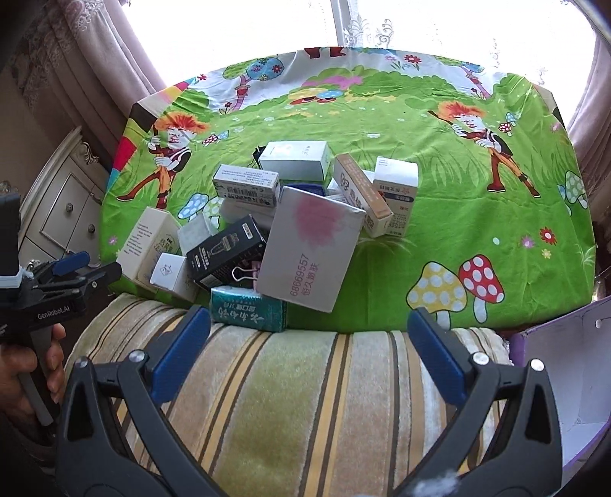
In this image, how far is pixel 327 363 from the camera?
5.68 inches

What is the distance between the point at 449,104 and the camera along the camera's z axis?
364 millimetres

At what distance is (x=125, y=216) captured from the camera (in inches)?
12.12

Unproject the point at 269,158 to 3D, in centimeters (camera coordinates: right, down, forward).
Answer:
(-5.0, -10.1, 28.7)

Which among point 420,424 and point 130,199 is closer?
point 420,424

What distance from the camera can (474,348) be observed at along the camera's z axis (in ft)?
0.450

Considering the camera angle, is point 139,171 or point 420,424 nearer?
point 420,424

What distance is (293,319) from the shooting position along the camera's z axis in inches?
8.51

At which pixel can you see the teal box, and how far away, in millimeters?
[248,313], 193 millimeters

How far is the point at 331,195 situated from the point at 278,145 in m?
0.123

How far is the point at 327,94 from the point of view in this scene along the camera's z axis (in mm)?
436

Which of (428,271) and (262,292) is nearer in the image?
(262,292)

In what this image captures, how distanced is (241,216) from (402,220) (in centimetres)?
17.7

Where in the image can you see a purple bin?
[565,382]

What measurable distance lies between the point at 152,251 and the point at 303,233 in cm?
19.3

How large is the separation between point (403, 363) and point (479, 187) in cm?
25.2

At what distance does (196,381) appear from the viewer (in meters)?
0.131

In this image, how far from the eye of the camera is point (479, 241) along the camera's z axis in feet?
0.705

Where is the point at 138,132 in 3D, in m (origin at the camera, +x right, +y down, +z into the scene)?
(-0.354, -0.219, 0.355)
